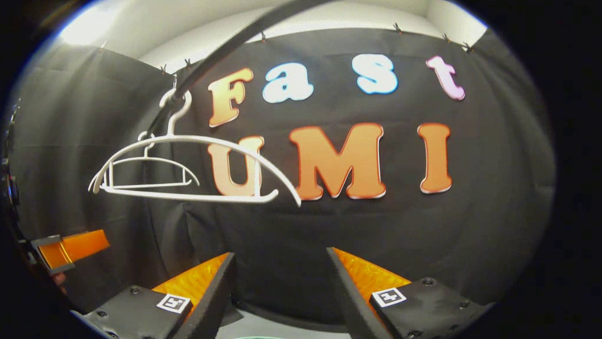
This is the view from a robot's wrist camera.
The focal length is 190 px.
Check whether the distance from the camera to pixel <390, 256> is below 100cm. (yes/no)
Yes
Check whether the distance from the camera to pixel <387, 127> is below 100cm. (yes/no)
Yes
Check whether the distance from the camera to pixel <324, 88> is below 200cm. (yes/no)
Yes
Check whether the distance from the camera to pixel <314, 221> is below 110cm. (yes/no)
Yes
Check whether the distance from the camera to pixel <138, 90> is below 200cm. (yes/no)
Yes
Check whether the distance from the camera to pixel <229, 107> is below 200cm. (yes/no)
Yes
